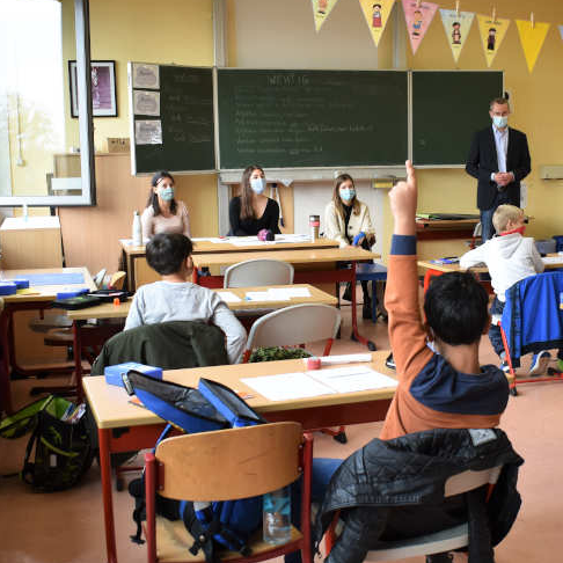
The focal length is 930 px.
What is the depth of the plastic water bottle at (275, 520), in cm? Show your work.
Edges: (277, 490), (277, 545)
Actual size ~ 14.4 cm
Size in pixels = 545 - 490 = 55 px
Distance = focal length * actual size / size in pixels = 930 * 14.4 / 55 = 243.5 cm
